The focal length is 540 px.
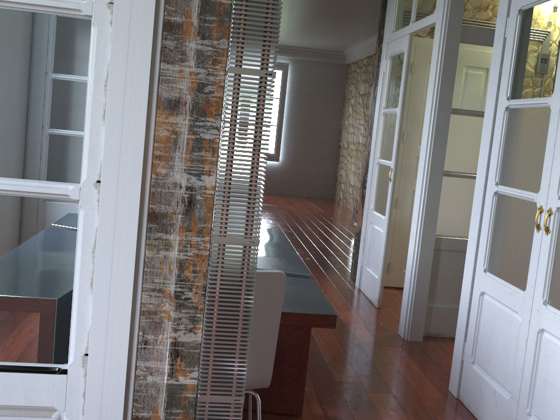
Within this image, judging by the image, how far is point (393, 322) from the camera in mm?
4156

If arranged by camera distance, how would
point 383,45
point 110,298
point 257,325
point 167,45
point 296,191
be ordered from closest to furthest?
point 167,45
point 110,298
point 257,325
point 383,45
point 296,191

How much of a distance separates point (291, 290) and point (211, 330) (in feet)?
3.65

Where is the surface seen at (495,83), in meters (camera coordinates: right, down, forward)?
(1.12, -0.66, 2.81)

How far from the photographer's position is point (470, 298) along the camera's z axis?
9.72 ft

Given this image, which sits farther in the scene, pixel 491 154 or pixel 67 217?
pixel 491 154

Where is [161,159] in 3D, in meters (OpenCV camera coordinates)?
(-0.28, -0.12, 1.27)

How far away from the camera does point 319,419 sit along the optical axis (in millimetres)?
2674

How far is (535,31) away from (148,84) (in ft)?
6.75

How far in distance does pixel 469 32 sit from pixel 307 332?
235cm

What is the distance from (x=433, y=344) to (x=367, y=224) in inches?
52.4

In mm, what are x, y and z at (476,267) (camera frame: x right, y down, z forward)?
(1041, 300, 2927)

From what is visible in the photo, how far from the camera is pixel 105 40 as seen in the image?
1.23 meters

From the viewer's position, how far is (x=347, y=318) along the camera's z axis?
4.14 m

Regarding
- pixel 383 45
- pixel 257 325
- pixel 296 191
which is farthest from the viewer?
pixel 296 191

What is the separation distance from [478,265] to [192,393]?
199cm

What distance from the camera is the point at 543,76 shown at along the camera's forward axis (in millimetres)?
2458

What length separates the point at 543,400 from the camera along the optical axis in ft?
7.69

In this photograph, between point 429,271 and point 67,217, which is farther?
point 429,271

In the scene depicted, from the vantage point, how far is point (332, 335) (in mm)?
3778

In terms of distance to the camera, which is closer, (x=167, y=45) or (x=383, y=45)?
(x=167, y=45)

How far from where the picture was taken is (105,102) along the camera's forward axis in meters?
1.25

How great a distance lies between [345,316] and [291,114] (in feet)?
24.0
